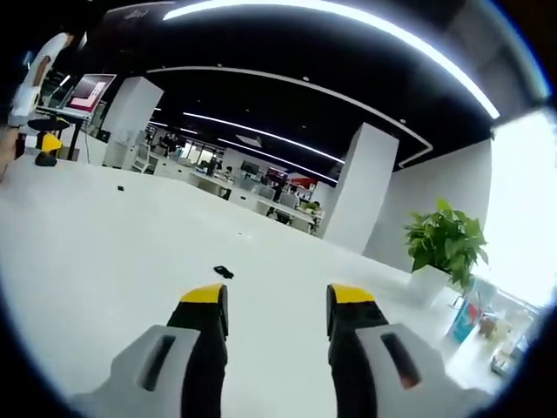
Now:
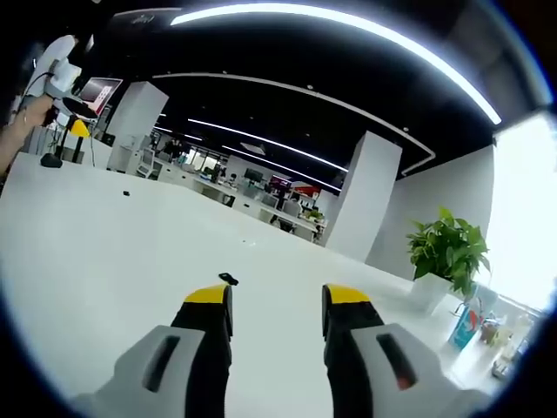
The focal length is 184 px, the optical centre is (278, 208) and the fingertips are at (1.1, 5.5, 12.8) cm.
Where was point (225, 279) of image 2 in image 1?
[220, 272]
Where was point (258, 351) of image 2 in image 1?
[256, 349]
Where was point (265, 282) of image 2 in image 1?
[261, 276]
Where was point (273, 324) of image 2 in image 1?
[271, 320]
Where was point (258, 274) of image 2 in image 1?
[255, 268]
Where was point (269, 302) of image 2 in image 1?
[266, 297]
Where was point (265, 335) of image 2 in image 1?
[263, 332]
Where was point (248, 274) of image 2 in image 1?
[244, 268]
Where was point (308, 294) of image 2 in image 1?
[307, 288]
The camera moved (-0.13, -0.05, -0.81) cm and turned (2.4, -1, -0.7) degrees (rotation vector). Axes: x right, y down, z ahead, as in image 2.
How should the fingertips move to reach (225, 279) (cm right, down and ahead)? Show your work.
Same point in image 1: (220, 272)
Lens distortion: small
Without the rotation = (220, 272) rotated by (-2.4, 1, 0.7) degrees = (222, 280)
Shift in x = 222 - 225 = -3 px, too small to triangulate
Depth ~ 26.7 cm
Right of the camera ~ -8.4 cm
Down from the camera ~ 11.3 cm
Offset = (right, down, depth) - fingertips = (-8.4, 11.3, 26.7) - (1.1, 5.5, 12.8) = (-9.5, 5.8, 13.9) cm
Is that point where the fingertips would close? no
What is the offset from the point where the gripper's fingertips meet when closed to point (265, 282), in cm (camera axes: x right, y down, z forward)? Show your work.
Same point in image 1: (261, 276)
Lens distortion: small
Without the rotation = (261, 276) rotated by (-2.4, 1, 0.7) degrees = (263, 285)
Shift in y = 285 - 282 = 3 px, too small to triangulate
Depth ~ 31.8 cm
Right of the camera ~ -2.4 cm
Down from the camera ~ 13.7 cm
Offset = (right, down, depth) - fingertips = (-2.4, 13.7, 31.8) - (1.1, 5.5, 12.8) = (-3.5, 8.2, 19.0) cm
Is that point where the fingertips would close? no
